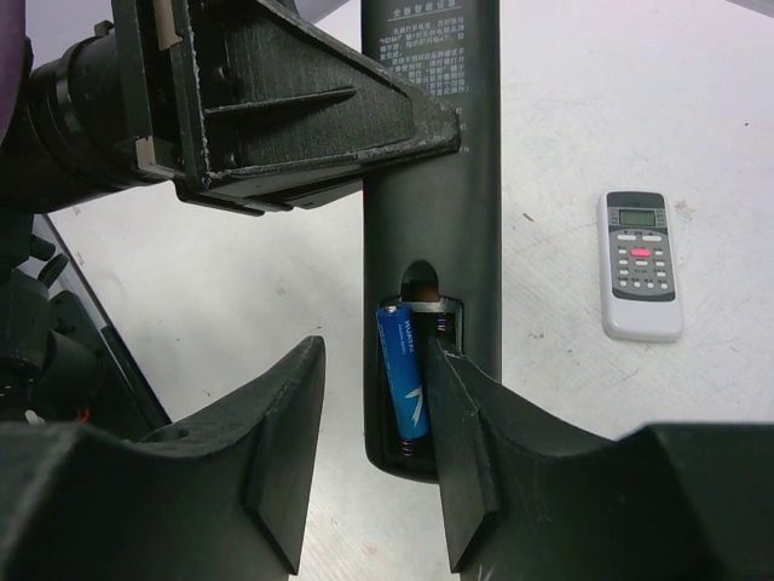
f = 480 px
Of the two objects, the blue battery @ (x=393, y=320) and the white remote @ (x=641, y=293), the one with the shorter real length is the blue battery.
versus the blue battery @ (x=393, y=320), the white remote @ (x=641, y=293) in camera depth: farther
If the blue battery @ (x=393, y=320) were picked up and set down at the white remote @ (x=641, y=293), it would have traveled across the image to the right.
